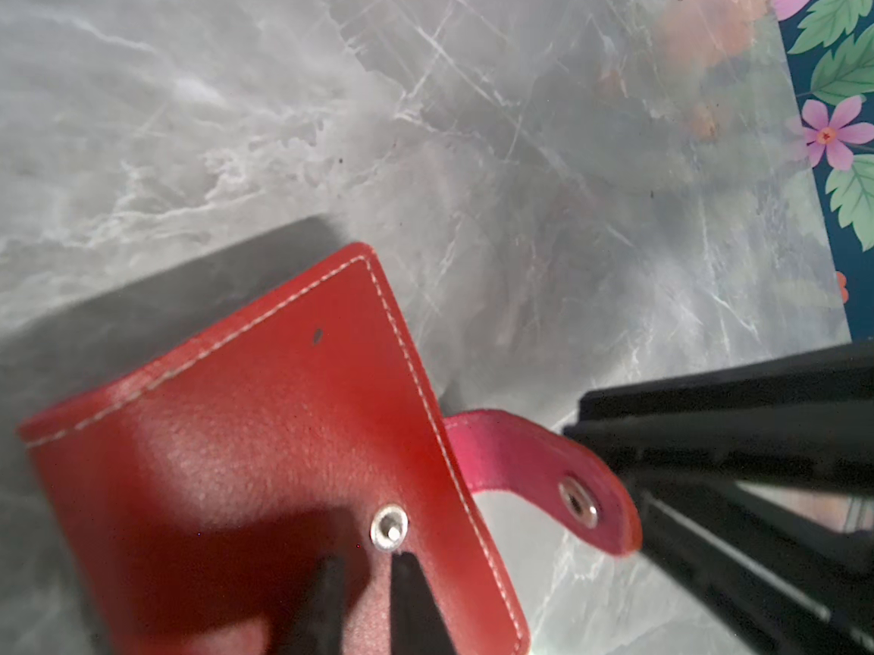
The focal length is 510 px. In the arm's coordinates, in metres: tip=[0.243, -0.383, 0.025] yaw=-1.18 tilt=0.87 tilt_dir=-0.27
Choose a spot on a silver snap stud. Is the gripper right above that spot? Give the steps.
Silver snap stud: at (390, 528)
Going straight down, the gripper lands at: (358, 580)
Offset right in the picture ≈ 0.007 m
Offset up in the picture ≈ 0.009 m
Picture right, in the arm's axes = (cos(yaw), sin(yaw)) = (cos(-1.18), sin(-1.18)) = (0.381, -0.925)
Picture up, in the arm's axes = (-sin(yaw), cos(yaw)) = (0.925, 0.381)
Move = offset right × picture right + offset up × picture up = 0.007 × (0.381, -0.925) + 0.009 × (0.925, 0.381) = (0.011, -0.003) m
Target = tip + move = (0.243, -0.383) + (0.011, -0.003) = (0.254, -0.386) m
Length of the move = √(0.011² + (-0.003)²) = 0.011 m
Lined up (within 0.02 m)? 0.011 < 0.02, so yes
